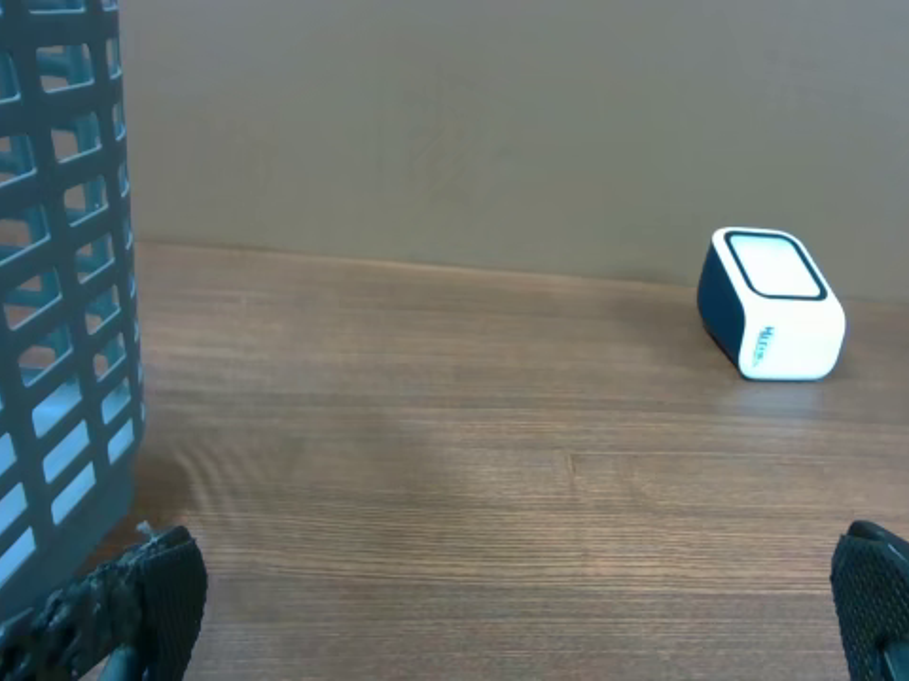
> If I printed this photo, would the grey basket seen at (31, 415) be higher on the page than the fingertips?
Yes.
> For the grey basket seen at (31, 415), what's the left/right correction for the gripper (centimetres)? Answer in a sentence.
Taken left-right from the claw, the grey basket seen at (31, 415) is located 17 cm to the left.
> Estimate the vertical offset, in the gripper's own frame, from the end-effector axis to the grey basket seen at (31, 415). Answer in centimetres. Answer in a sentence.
The up/down move of the end effector in its own frame that lines it up with the grey basket seen at (31, 415) is 4 cm down.
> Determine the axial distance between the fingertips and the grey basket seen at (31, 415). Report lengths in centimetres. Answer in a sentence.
Measured along the approach axis, the fingertips are short of the grey basket seen at (31, 415) by 11 cm.
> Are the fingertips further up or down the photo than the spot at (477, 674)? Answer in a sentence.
The fingertips are further up in the photo.
